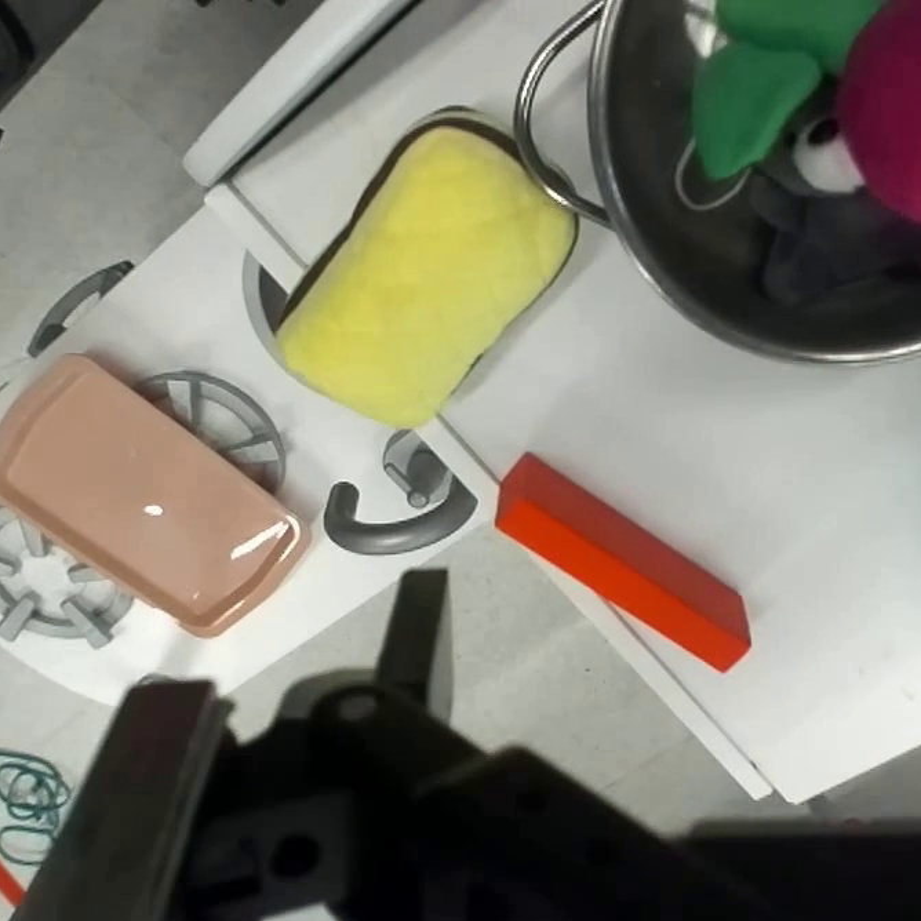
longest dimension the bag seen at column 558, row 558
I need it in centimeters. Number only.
Not in this picture
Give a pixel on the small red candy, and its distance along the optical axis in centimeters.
Not in view
Find the tray. Give the pixel, then the depth in centimeters.
column 144, row 490, 75.1 centimetres
